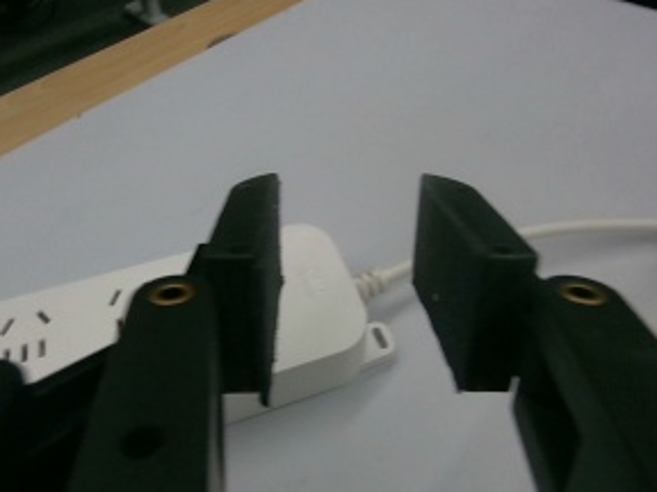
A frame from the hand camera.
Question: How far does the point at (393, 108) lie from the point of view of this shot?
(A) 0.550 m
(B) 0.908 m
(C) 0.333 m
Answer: C

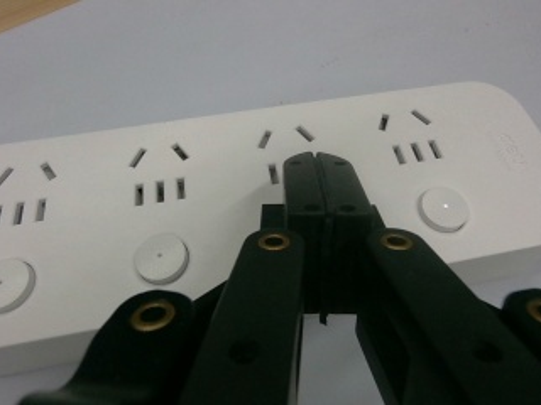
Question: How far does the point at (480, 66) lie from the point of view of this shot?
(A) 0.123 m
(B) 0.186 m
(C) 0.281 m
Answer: B

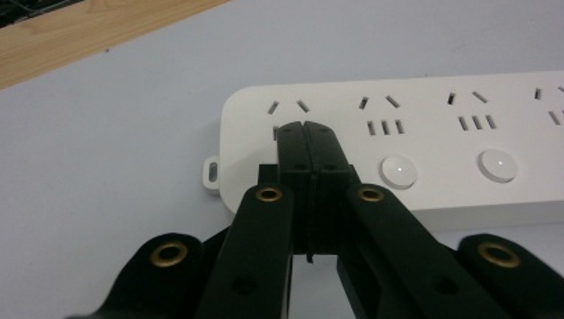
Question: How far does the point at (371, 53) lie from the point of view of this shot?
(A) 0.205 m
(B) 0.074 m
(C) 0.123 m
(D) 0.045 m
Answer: A

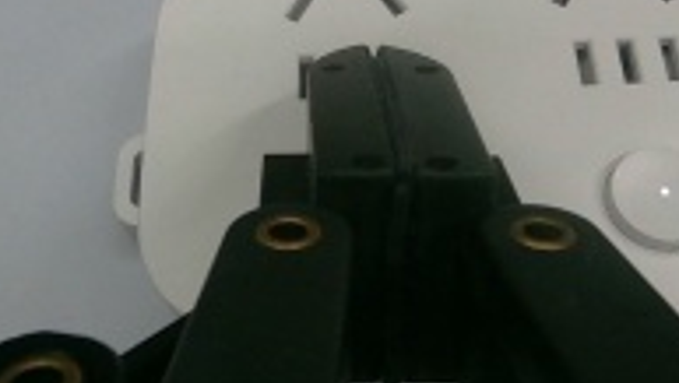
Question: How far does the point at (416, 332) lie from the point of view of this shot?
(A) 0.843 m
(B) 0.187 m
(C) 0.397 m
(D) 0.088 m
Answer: D

